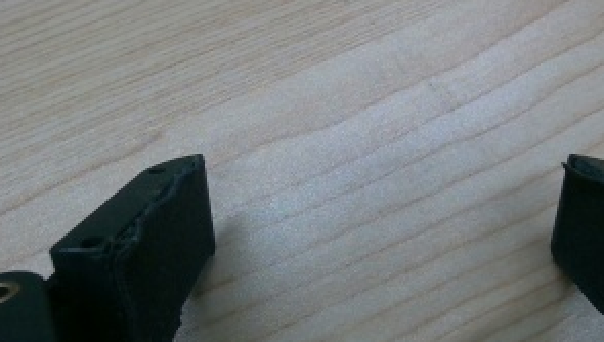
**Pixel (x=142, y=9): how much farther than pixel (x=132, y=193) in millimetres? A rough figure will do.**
63 mm

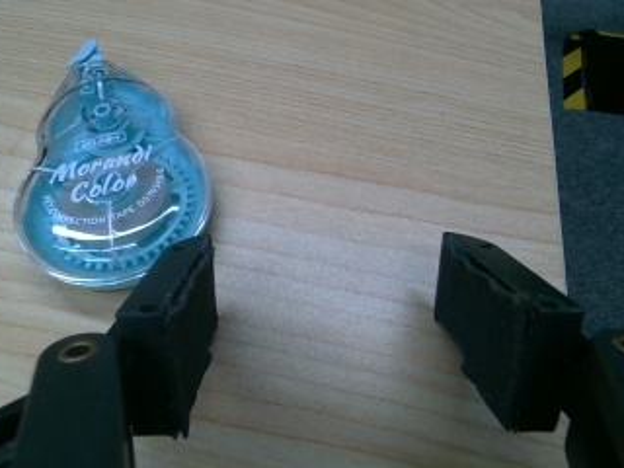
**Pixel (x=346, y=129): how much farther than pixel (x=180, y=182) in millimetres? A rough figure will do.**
30 mm

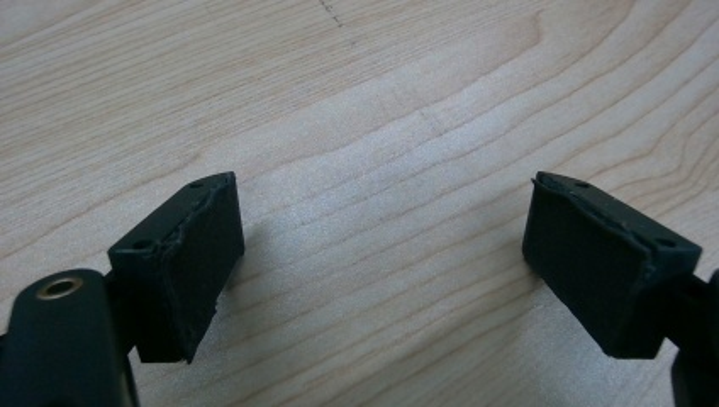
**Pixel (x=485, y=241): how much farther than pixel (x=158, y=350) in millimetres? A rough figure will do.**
38 mm

